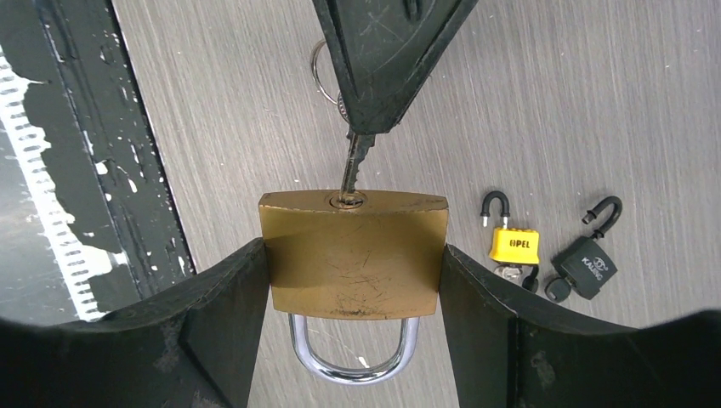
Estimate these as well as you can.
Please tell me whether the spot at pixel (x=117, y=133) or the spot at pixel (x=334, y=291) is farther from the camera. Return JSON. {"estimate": "spot at pixel (x=117, y=133)"}
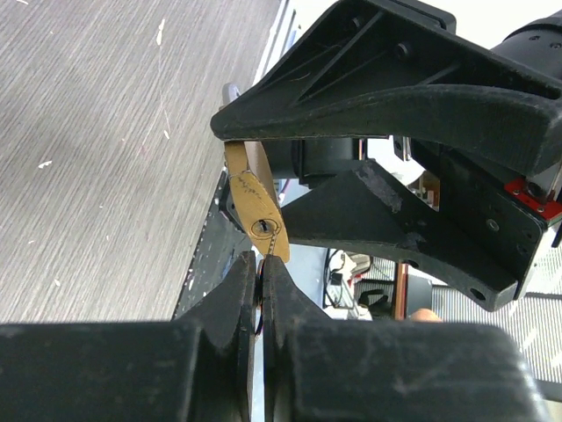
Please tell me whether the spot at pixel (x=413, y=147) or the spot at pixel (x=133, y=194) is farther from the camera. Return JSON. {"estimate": "spot at pixel (x=133, y=194)"}
